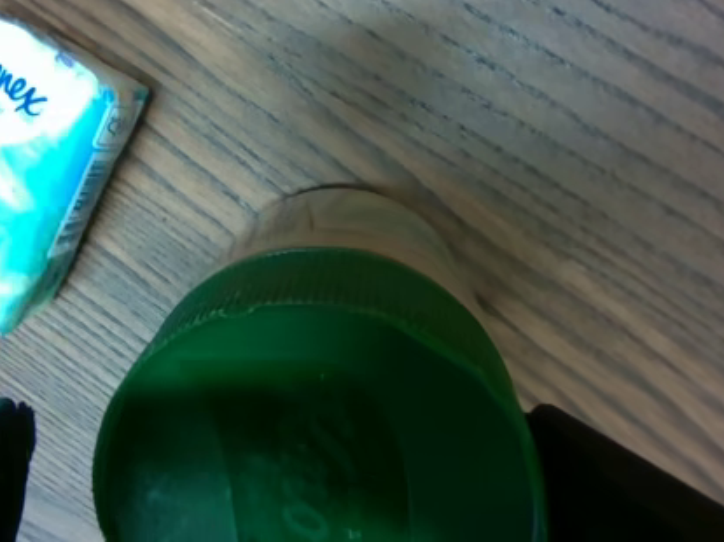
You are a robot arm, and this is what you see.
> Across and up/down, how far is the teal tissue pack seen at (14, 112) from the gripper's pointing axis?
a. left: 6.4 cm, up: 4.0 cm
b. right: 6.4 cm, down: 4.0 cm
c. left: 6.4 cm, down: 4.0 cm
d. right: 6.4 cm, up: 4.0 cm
a
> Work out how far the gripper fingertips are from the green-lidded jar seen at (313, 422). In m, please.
0.021 m
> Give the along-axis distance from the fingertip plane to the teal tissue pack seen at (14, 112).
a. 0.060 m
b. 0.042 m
a
